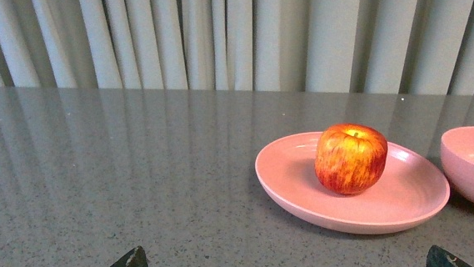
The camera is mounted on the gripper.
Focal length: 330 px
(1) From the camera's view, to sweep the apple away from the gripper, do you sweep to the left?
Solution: no
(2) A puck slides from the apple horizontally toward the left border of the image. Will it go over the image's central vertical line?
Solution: yes
